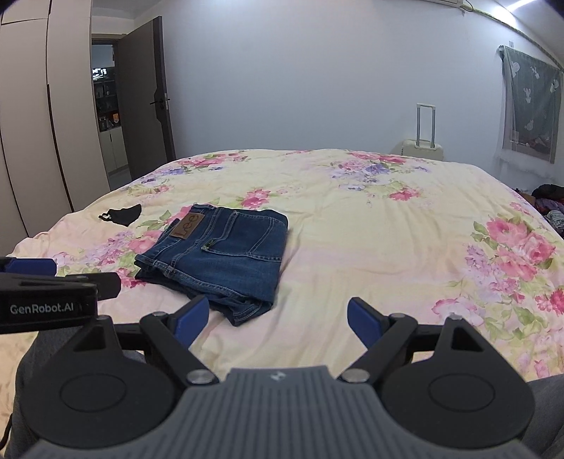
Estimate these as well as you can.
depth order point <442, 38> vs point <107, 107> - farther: Point <107, 107>.
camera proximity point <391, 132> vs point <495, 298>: Point <495, 298>.
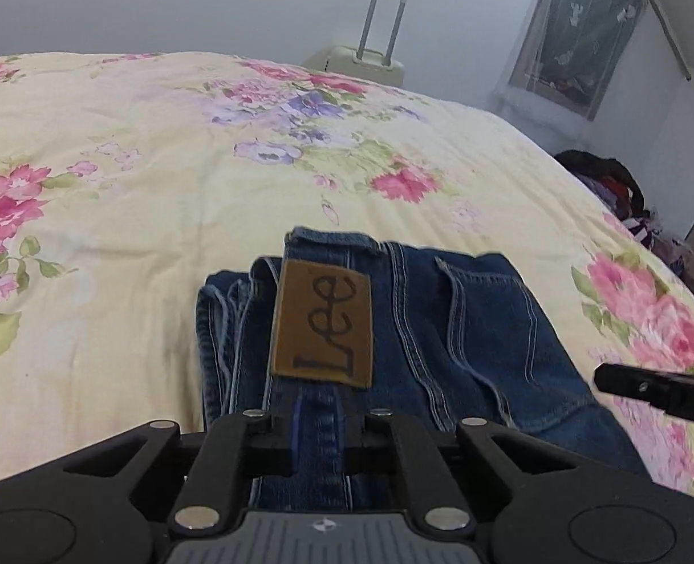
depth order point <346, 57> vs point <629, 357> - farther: Point <346, 57>.
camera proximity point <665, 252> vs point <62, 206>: Point <62, 206>.
